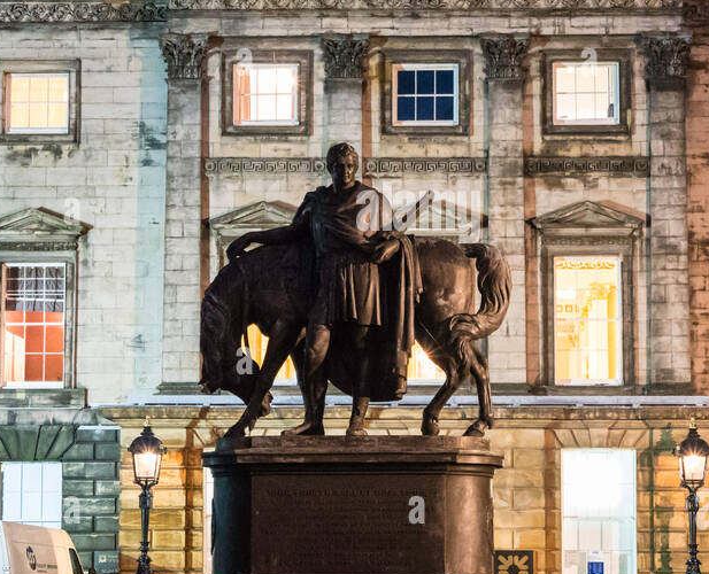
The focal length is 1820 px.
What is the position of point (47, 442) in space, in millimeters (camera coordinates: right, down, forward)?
(-6954, 3530, 41656)

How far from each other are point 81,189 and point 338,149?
972 inches

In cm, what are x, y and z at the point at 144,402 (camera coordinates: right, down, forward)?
(-466, 256, 4066)

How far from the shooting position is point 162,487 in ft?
133

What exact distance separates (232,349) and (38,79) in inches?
1005

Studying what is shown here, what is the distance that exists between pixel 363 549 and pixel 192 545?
23.1 meters

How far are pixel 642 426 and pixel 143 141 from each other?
13.2m

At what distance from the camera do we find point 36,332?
4233 cm

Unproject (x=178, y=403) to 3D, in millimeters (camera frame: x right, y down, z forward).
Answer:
(-3860, 2562, 40254)

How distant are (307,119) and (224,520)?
24.3m

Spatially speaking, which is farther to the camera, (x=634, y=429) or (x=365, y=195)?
(x=634, y=429)

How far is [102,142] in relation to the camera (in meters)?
42.7

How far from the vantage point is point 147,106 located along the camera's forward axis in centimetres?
4256

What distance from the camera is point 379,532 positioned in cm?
1776

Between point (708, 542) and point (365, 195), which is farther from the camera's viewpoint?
point (708, 542)

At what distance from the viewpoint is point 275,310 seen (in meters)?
18.8

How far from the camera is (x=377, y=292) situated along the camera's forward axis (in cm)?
1847

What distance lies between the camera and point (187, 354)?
4083 cm

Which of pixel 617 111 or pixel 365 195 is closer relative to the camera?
pixel 365 195

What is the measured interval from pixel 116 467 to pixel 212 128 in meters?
8.04

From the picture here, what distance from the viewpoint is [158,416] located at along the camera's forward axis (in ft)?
132
